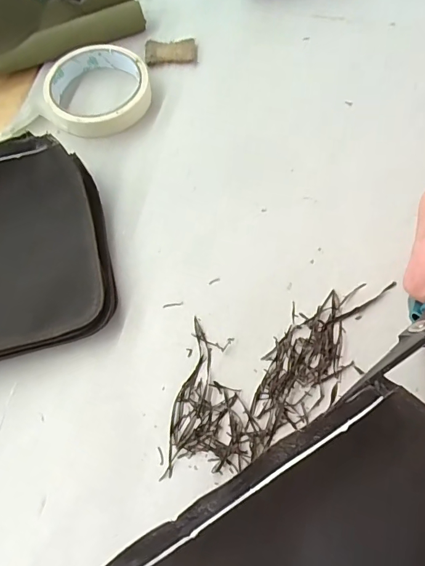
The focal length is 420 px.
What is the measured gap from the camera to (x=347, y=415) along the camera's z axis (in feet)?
0.570

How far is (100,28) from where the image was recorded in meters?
0.393

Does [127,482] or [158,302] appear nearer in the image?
[127,482]

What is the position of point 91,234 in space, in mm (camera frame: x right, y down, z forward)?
(-88, -36, 303)

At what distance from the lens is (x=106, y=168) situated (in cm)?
34.7

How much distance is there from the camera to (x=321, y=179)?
13.22 inches

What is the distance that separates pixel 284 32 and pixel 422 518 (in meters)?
0.411

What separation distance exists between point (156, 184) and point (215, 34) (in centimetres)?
18.2

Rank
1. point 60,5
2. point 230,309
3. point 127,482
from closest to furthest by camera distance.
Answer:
point 127,482 < point 230,309 < point 60,5

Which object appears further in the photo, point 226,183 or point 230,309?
point 226,183

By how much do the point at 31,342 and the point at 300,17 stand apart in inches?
15.19

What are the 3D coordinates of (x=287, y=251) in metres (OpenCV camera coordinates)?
(0.055, -0.023, 0.307)

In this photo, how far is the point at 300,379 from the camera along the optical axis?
267 millimetres

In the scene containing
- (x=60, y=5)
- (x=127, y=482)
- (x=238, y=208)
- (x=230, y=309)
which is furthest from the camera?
(x=60, y=5)

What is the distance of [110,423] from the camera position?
10.46 inches

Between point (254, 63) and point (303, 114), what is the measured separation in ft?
0.260

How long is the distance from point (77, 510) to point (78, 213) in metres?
0.196

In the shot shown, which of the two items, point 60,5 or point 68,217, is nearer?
point 68,217

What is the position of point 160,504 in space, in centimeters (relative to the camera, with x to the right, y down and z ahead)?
(-3.1, 13.0, 24.5)

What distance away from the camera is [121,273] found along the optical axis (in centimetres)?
30.7

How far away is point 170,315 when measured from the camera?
0.292m

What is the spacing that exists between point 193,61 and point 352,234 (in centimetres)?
22.6

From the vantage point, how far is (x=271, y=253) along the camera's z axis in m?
0.308
